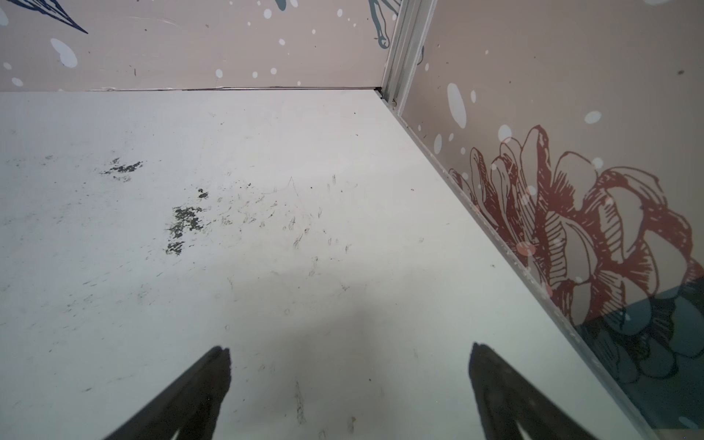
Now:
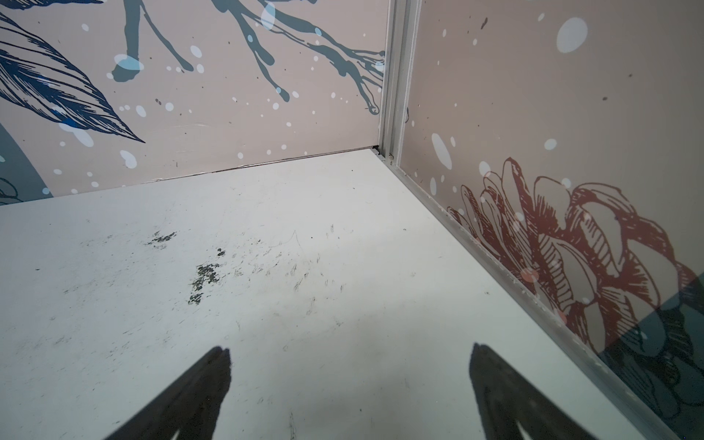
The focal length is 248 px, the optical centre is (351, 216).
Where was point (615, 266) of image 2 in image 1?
[622, 252]
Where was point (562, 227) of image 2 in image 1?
[577, 207]
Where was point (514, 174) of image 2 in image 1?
[539, 144]
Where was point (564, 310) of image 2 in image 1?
[552, 285]
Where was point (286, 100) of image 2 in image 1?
[281, 8]
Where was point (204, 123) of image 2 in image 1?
[171, 19]
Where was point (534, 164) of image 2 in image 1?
[564, 136]
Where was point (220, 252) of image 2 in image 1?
[202, 193]
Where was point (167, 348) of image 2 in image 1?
[144, 305]
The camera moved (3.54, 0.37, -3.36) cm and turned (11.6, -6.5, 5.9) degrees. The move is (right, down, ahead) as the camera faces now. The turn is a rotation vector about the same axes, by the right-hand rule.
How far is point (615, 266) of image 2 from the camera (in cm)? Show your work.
Same point in image 1: (622, 252)
Lens distortion: small
Without the rotation = (622, 252) rotated by (-11.6, 6.5, -5.9) degrees = (713, 279)
Disparity in x = 713 - 615 = 98 px
Pixels from centre = 713 - 351 = 362 px
Depth = (focal length * move right - pixels from centre * move ahead) / disparity = (248 * 3.54 - 362 * (-3.36)) / 98 = (877.92 - (-1216.32)) / 98 = 2094.24 / 98 = 21.4 cm
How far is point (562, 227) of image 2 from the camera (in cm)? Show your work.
Same point in image 1: (577, 207)
Lens distortion: small
Without the rotation = (577, 207) rotated by (-11.6, 6.5, -5.9) degrees = (636, 232)
Disparity in x = 636 - 562 = 74 px
Pixels from centre = 636 - 351 = 285 px
Depth = (focal length * move right - pixels from centre * move ahead) / disparity = (248 * 3.54 - 285 * (-3.36)) / 74 = (877.92 - (-957.6)) / 74 = 1835.52 / 74 = 24.8 cm
